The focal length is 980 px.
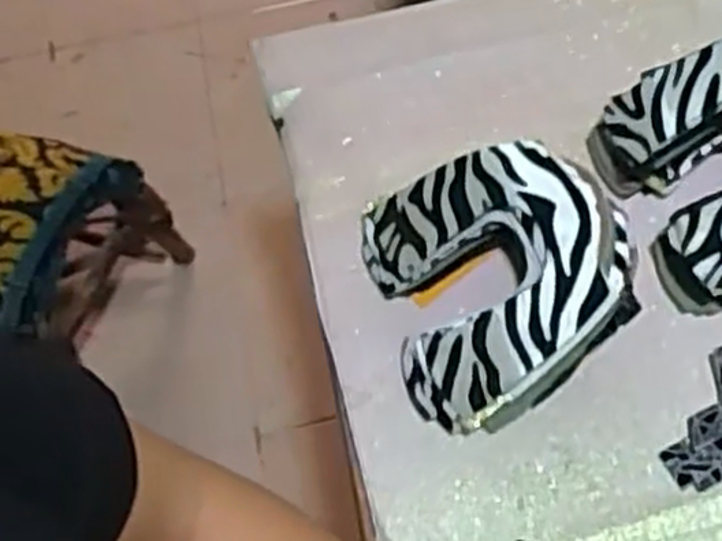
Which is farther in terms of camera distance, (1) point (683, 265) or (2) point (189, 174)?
(2) point (189, 174)

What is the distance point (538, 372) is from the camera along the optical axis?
57.0 centimetres

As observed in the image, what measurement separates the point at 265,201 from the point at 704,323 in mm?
1073

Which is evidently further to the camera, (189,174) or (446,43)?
(189,174)

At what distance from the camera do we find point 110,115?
1.733 metres

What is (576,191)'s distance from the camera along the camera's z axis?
23.10 inches

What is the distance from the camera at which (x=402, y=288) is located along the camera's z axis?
644mm

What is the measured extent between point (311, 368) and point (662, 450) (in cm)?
90.6

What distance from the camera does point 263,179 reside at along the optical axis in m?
1.634

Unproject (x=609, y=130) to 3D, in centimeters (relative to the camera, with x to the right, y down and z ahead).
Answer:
(17.0, -9.6, 65.3)

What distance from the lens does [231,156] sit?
167.3cm

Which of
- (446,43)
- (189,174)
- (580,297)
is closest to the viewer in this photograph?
(580,297)

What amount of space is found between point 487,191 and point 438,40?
199 mm

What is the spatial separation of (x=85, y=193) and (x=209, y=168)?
0.453m

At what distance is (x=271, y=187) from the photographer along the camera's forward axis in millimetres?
1627

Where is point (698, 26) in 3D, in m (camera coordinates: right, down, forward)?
(0.254, -0.184, 0.713)

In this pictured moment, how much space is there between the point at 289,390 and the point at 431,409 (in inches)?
33.49

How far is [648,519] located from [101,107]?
138.6 cm

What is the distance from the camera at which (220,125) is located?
1711 millimetres

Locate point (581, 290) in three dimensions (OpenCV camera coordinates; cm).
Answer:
(13.0, 1.2, 56.2)

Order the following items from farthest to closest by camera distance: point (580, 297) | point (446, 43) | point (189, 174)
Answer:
1. point (189, 174)
2. point (446, 43)
3. point (580, 297)

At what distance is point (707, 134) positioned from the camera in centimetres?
63.0

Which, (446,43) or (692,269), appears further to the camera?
(446,43)
